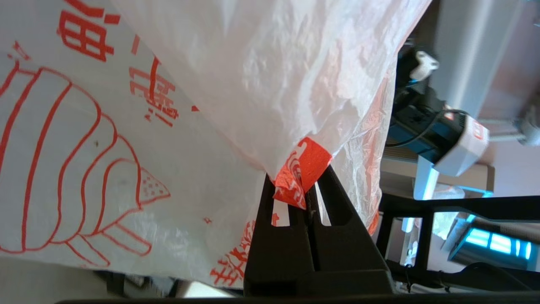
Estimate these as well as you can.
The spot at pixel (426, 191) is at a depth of 42.0 inches.
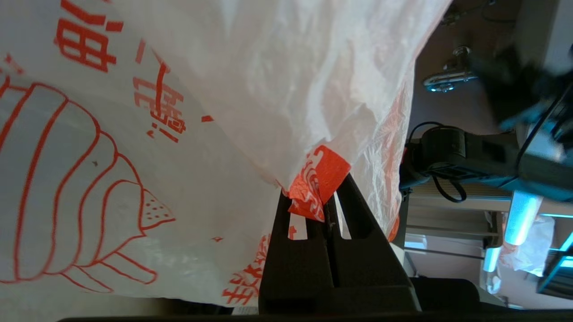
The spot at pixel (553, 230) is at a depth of 54.3 inches.
